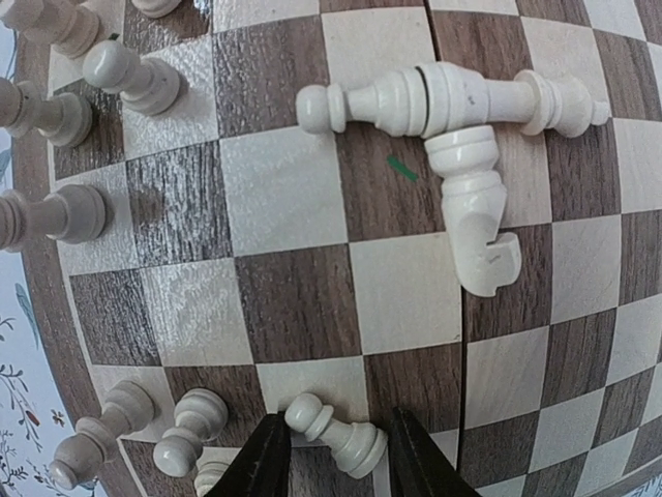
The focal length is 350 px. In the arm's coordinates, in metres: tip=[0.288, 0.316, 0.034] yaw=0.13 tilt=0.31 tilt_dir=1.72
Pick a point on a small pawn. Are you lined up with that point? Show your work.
Small pawn: at (357, 444)
Spot straight below the gripper: (337, 426)
Gap right in the image ≈ 0.006 m
Gap up in the image ≈ -0.004 m
Image right, in the arm's axes = (cos(yaw), sin(yaw)) = (cos(0.13), sin(0.13)) = (0.992, 0.130)
Image up, in the arm's axes = (-sin(yaw), cos(yaw)) = (-0.130, 0.992)
Move = gap right × image right + gap up × image up = 0.006 × (0.992, 0.130) + (-0.004) × (-0.130, 0.992) = (0.006, -0.003) m
Target = tip + move = (0.288, 0.316) + (0.006, -0.003) = (0.294, 0.313) m
Length of the move = √(0.006² + (-0.003)²) = 0.007 m
Lined up (within 0.02 m)? 0.007 < 0.02, so yes
